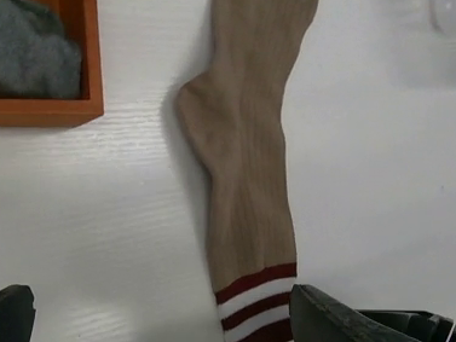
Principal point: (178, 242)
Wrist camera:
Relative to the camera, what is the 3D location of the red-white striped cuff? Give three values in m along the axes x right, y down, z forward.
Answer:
(0.055, 0.053, 0.345)
